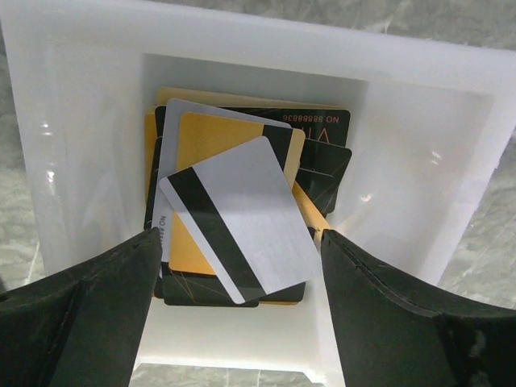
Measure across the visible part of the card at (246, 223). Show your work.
True size ≈ 5.0 cm
Edge pixels: (198, 244), (296, 203)
Size in pixels = √((296 - 198)² + (244 - 203)²) = 106 px
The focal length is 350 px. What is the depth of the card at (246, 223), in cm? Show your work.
Depth = focal length × true size / size in pixels = 350 × 5.0 / 106 = 16.5 cm
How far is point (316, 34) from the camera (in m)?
0.09
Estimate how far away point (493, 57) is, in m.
0.09
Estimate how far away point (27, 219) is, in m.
0.19
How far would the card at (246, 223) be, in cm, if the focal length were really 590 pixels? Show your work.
Depth = focal length × true size / size in pixels = 590 × 5.0 / 106 = 27.8 cm
